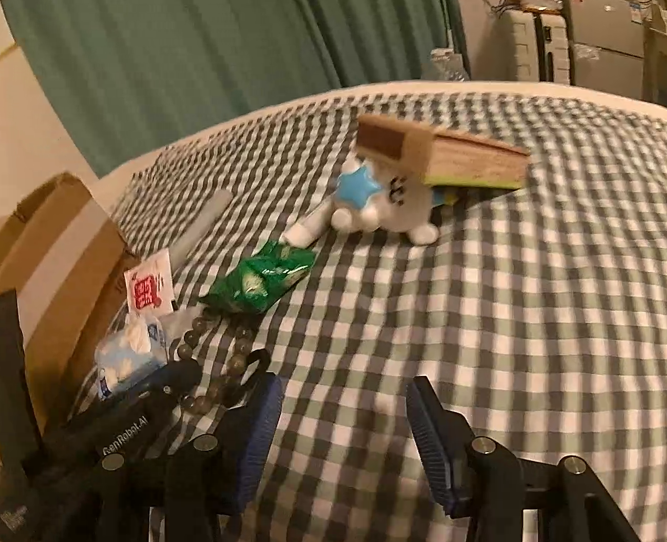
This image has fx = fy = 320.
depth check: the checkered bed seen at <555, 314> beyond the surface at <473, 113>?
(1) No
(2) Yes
1
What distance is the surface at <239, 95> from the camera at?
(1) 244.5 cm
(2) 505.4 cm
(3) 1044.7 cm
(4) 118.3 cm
4
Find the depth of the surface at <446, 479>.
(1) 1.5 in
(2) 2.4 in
2
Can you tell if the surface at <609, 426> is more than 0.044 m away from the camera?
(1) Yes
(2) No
1
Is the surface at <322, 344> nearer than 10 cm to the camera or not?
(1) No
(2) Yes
1
